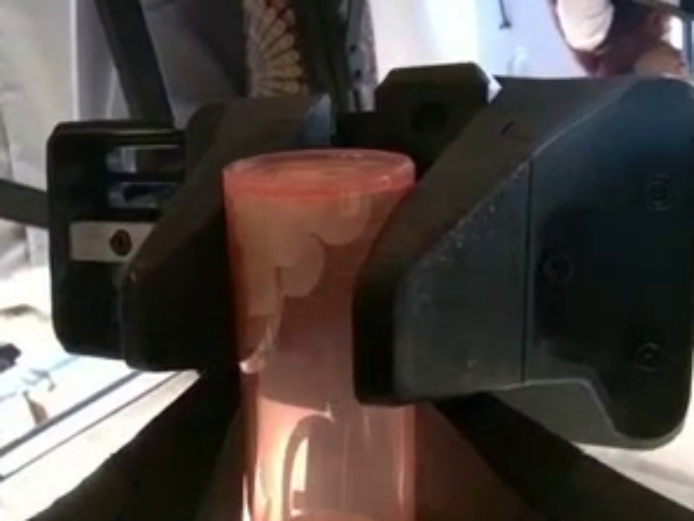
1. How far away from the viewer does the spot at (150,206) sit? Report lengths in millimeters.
190
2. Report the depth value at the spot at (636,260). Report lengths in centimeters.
12.6
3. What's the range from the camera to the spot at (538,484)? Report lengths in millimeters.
71
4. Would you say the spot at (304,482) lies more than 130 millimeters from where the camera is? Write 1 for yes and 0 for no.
0
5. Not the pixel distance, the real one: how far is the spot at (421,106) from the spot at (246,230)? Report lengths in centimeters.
8.8
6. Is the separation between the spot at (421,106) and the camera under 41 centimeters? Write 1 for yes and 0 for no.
1
